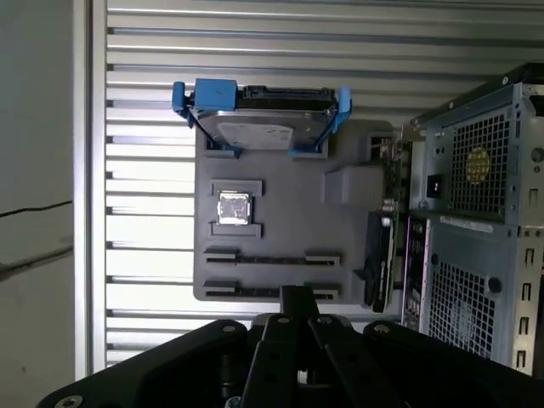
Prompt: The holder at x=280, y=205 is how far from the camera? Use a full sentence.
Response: The distance from the camera to the holder at x=280, y=205 is 37cm.

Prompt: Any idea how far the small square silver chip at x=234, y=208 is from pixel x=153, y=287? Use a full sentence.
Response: The estimated distance from pixel x=153, y=287 to the small square silver chip at x=234, y=208 is 13cm.

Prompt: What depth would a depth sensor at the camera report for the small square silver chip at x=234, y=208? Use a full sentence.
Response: The small square silver chip at x=234, y=208 has a depth from the camera of 36cm.

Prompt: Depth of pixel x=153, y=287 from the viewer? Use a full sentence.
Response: The distance between the camera and pixel x=153, y=287 comes out to 38cm.

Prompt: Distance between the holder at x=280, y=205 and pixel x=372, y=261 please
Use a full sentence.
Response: The direct distance between the holder at x=280, y=205 and pixel x=372, y=261 works out to 11cm.

